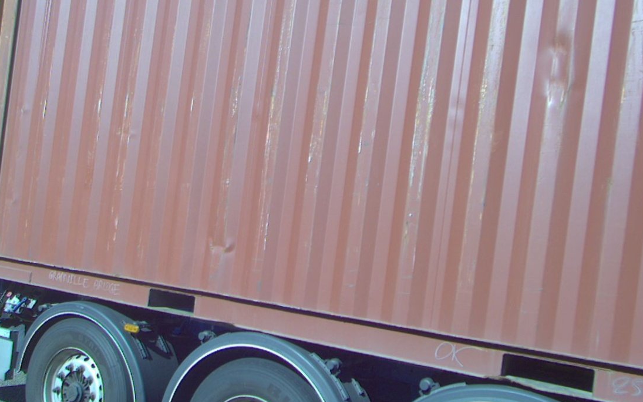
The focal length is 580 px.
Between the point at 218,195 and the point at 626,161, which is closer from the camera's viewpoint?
the point at 626,161

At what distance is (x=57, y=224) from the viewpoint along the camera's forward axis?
155 inches

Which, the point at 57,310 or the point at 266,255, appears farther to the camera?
the point at 57,310

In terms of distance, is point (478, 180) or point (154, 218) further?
point (154, 218)

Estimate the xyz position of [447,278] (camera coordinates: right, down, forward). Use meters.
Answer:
(0.58, 0.35, 2.77)

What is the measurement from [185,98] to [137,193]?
65 centimetres

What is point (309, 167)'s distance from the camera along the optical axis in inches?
123

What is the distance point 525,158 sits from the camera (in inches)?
107

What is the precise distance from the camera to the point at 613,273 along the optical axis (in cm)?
249

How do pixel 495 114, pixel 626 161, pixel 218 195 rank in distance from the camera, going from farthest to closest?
1. pixel 218 195
2. pixel 495 114
3. pixel 626 161

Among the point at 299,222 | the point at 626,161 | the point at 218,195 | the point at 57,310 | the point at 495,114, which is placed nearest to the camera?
the point at 626,161

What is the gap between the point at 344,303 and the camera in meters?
2.93

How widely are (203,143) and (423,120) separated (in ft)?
4.19

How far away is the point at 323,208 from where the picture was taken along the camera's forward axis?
119 inches

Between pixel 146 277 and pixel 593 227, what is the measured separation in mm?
2394

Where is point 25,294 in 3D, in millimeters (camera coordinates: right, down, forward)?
(-2261, 676, 4180)

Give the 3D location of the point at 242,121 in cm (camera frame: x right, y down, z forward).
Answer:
(-45, -43, 331)

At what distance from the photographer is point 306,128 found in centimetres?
315

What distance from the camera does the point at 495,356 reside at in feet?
8.91

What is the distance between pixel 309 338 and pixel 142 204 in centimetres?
137

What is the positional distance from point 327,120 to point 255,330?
1152 millimetres

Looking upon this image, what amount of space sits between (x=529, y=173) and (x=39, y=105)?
3354 mm

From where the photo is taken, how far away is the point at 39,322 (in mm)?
4727
